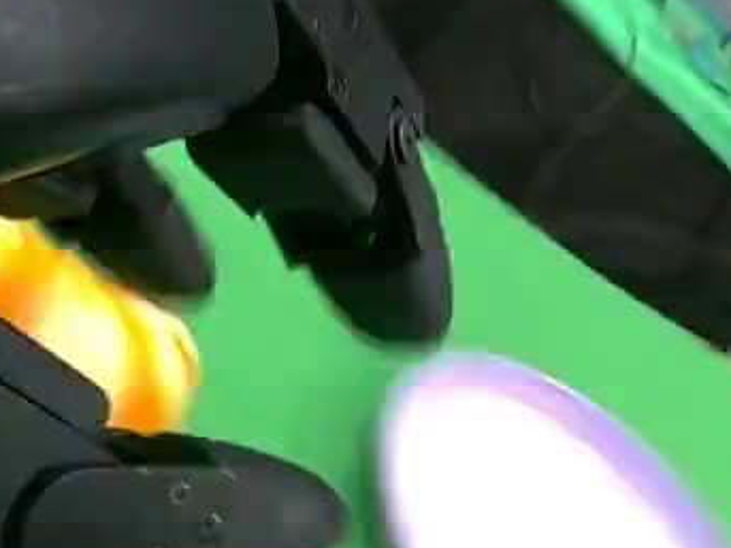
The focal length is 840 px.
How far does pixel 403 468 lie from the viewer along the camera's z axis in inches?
12.33

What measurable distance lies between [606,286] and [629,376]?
10.1 cm

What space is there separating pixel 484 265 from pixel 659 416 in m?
0.14

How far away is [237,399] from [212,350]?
22mm

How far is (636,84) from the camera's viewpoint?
988 mm

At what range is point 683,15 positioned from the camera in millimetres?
1191

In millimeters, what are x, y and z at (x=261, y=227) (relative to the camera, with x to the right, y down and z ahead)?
(-49, -22, 391)

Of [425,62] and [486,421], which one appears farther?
[425,62]

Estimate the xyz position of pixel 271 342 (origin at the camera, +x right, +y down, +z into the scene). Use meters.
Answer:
(-0.038, 0.028, 0.336)

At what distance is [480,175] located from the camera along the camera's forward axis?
1060 millimetres

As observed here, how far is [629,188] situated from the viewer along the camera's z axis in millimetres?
1043

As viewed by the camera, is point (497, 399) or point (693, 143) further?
point (693, 143)

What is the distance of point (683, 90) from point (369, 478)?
31.93 inches

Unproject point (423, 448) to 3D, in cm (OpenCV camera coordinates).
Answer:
(2.2, 6.9, 33.1)

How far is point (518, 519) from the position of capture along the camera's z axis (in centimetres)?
34.4

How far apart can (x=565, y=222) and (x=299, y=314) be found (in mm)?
767

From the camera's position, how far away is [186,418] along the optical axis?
0.28 meters

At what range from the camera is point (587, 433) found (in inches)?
16.10

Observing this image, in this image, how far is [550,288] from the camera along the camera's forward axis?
546 millimetres

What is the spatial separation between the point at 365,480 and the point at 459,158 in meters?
0.78
